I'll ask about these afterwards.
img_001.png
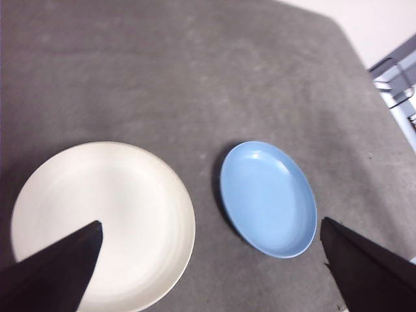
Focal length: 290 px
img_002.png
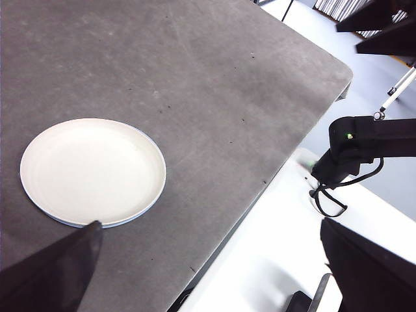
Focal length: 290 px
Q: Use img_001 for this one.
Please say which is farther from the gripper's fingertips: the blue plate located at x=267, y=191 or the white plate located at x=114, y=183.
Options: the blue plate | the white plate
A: the blue plate
